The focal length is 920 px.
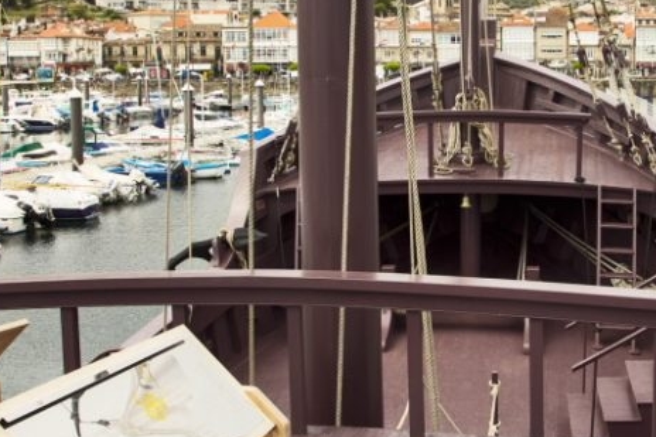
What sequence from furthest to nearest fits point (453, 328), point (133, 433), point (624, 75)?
point (624, 75) > point (453, 328) > point (133, 433)

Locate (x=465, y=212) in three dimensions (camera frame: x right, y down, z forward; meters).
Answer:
(1.16, -0.05, 7.67)

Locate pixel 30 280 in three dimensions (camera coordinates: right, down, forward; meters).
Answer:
(-1.02, 0.21, 3.38)

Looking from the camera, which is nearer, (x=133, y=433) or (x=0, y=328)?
(x=133, y=433)

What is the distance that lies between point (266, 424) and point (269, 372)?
439 centimetres

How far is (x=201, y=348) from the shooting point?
6.77ft

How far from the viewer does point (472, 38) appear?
949cm

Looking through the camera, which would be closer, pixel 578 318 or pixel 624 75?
pixel 578 318

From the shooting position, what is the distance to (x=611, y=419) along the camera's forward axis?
476cm

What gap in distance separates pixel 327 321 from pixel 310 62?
1009 mm

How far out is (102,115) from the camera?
5567 cm

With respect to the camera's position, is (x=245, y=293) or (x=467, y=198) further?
(x=467, y=198)

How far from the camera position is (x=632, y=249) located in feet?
23.6

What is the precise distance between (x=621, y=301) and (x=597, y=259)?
4.34 m

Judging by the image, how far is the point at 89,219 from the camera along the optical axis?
29604 millimetres

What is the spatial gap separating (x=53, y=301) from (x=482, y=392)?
124 inches

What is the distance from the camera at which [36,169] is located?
123ft

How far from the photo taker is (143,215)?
31.4m

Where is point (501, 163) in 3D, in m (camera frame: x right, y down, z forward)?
(1.49, -0.48, 7.79)

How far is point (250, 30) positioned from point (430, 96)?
850cm

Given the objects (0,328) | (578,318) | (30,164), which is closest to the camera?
(0,328)

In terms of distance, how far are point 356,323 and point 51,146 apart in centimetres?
3965

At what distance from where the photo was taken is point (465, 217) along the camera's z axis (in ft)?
25.2
